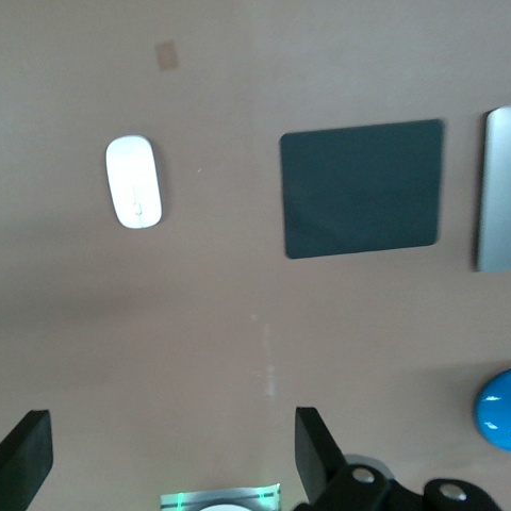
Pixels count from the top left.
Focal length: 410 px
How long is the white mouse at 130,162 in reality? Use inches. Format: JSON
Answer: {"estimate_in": 4.4}
